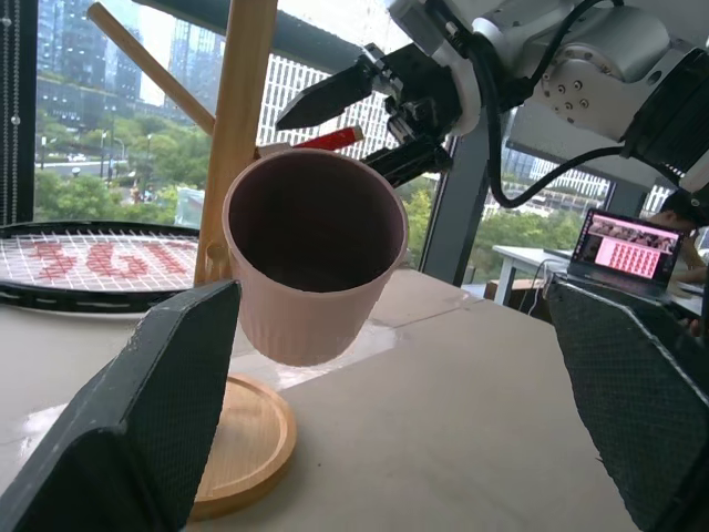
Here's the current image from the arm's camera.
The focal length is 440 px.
<question>How far apart, point to point, are point <663, 259> and point <104, 261>?
A. 117 centimetres
B. 189 centimetres
C. 45 centimetres
D. 72 centimetres</question>
<answer>A</answer>
<question>How far does point <147, 405> lie from the point of view of this shot?
A. 11 centimetres
B. 3 centimetres
C. 6 centimetres
D. 2 centimetres</question>
<answer>C</answer>
<question>am i right that point <644, 372> is further from camera than point <104, 261>
A. No
B. Yes</question>
<answer>A</answer>
<question>From where this photo was taken, how far away is point <337, 495>?
A. 25 centimetres
B. 13 centimetres</question>
<answer>A</answer>
<question>What is the depth value of point <109, 257>?
A. 48 centimetres
B. 15 centimetres
C. 22 centimetres
D. 32 centimetres</question>
<answer>A</answer>
<question>For this image, determine the depth of point <307, 432>.
A. 16 centimetres
B. 8 centimetres
C. 30 centimetres</question>
<answer>C</answer>
<question>Does point <663, 259> lie beyond 200 centimetres of the camera?
A. No
B. Yes</question>
<answer>A</answer>
